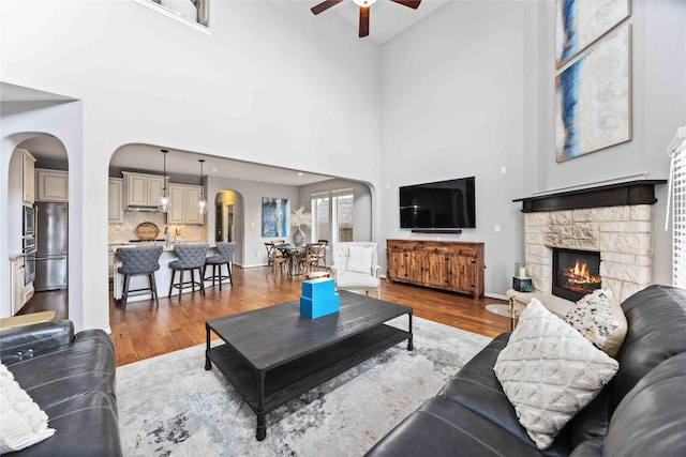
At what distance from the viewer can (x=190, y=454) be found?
1.40 m

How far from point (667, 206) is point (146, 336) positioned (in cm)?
498

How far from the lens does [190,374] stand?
2150 mm

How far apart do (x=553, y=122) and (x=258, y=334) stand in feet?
14.0

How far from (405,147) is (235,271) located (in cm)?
529

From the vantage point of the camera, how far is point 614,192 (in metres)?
2.61

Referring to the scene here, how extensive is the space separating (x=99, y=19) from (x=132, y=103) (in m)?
0.87

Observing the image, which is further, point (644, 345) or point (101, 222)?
point (101, 222)

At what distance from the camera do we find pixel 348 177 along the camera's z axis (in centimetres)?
556

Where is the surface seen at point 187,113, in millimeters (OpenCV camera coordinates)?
(-2003, -1473, 3477)

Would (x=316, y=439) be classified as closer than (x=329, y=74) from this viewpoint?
Yes

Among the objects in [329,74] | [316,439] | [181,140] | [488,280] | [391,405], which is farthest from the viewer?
[329,74]

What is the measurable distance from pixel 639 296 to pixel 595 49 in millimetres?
2949

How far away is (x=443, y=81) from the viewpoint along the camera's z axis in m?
5.05

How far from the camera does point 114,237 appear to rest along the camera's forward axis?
21.1ft

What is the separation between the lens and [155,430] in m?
1.57

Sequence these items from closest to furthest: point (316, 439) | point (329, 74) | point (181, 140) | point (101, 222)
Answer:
point (316, 439)
point (101, 222)
point (181, 140)
point (329, 74)

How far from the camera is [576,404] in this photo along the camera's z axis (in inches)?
36.9

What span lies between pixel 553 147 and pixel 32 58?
5807 mm

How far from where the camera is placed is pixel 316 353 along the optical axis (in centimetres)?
212

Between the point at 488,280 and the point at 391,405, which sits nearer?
the point at 391,405

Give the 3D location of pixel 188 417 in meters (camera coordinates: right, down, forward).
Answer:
(-0.95, 1.17, 1.67)

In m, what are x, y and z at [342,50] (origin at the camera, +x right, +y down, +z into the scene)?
(-0.01, -3.62, 5.51)
